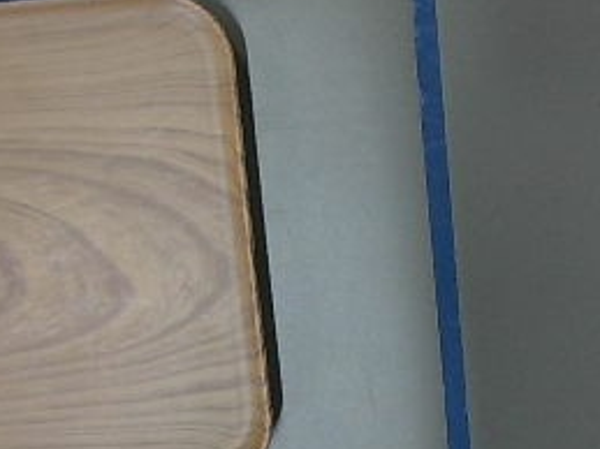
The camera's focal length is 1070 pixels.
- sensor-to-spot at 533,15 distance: 44 centimetres
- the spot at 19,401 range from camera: 50 centimetres
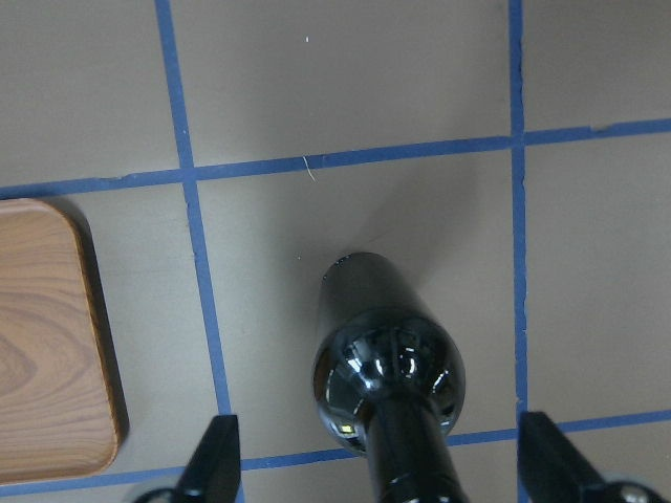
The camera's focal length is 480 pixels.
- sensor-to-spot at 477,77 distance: 35 centimetres
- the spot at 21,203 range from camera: 35 centimetres
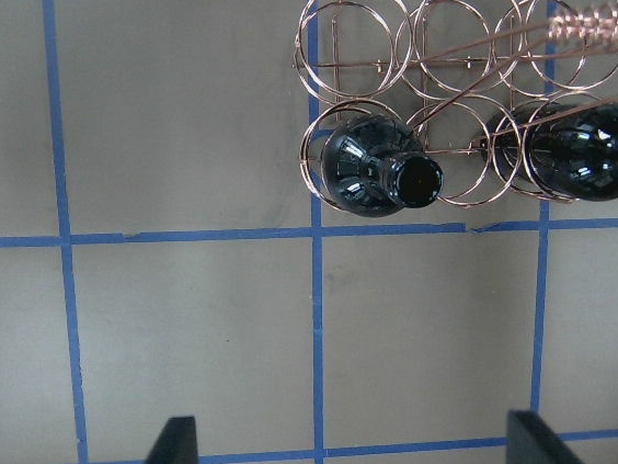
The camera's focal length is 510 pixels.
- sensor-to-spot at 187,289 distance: 51 centimetres
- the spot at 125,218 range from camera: 49 centimetres
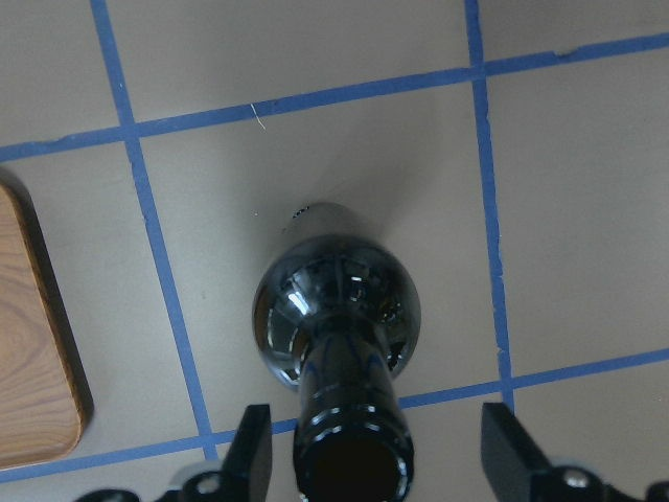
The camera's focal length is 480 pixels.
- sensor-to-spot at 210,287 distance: 35 centimetres
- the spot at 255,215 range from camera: 35 centimetres
